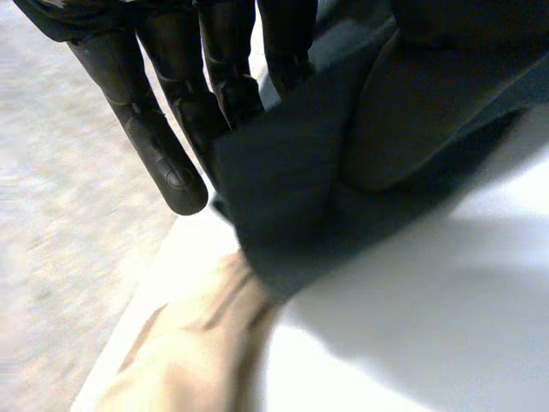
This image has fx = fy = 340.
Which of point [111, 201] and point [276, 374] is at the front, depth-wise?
I'd say point [276, 374].

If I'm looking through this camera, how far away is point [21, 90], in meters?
Estimated at 0.426m.

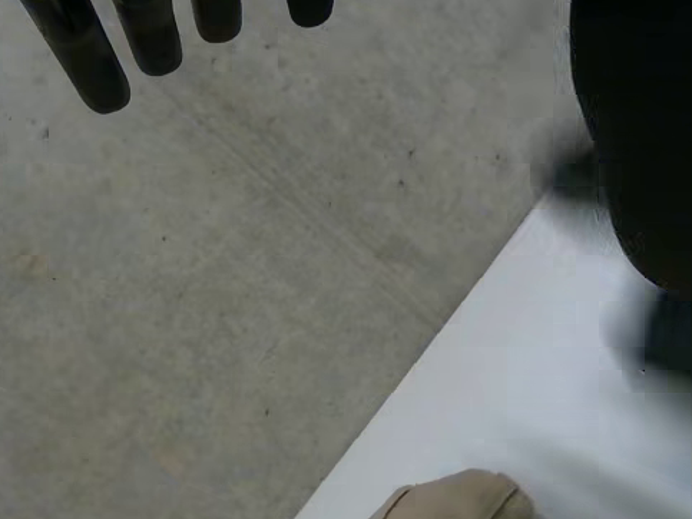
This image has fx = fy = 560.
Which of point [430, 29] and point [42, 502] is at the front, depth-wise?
I'd say point [42, 502].

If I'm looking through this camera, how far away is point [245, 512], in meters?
Estimated at 0.633m.

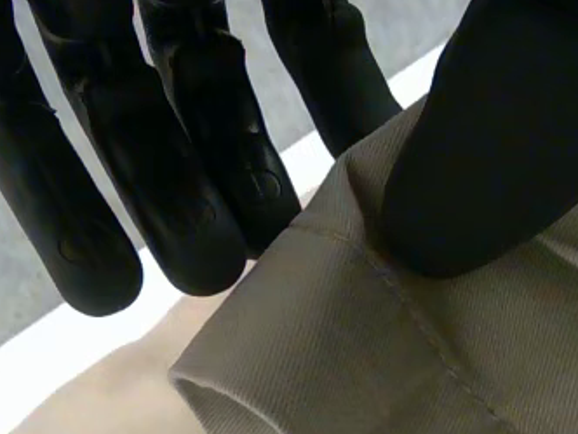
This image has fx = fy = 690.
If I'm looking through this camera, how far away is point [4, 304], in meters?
Estimated at 0.677m.

